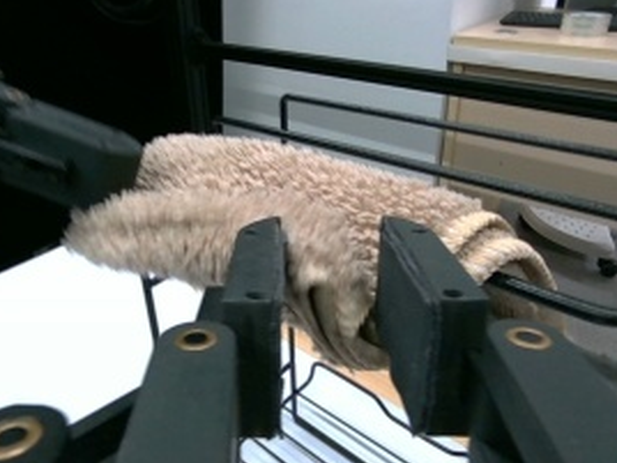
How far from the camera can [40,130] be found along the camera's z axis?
5.57 inches

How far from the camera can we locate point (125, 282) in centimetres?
57.2

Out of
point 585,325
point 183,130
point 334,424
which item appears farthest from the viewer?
point 183,130

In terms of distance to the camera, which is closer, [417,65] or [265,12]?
[417,65]

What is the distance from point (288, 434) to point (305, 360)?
0.272 ft

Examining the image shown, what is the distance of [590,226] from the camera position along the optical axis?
1687 millimetres

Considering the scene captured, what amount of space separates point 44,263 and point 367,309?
1.970 feet

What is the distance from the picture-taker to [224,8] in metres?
1.69

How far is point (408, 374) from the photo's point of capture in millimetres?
84

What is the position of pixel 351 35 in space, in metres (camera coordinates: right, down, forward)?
(0.121, -0.566, 1.444)

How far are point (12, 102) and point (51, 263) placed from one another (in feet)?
1.71

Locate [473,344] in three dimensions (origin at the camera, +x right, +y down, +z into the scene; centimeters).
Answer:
(2.4, 1.6, 7.4)

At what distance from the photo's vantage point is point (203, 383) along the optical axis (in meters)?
0.06

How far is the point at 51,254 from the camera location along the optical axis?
62.3 cm

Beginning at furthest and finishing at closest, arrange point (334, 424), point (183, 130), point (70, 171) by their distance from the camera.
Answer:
point (183, 130), point (334, 424), point (70, 171)

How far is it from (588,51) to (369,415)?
3.485 feet

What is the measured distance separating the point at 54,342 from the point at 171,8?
3.934 ft

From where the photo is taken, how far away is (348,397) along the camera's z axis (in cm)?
42.7

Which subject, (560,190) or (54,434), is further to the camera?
(560,190)

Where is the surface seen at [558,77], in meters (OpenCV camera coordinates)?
(0.569, -0.353, 1.160)

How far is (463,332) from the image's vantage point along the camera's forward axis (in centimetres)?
7.3

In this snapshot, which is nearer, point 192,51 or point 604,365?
point 604,365

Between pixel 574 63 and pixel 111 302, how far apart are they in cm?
108.5
